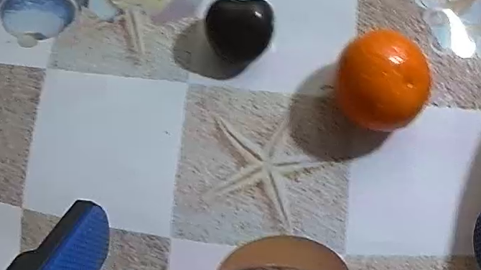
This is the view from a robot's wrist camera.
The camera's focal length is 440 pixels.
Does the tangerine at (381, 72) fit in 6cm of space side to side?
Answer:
yes
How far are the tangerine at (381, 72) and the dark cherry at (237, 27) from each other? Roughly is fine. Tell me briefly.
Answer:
roughly 6cm
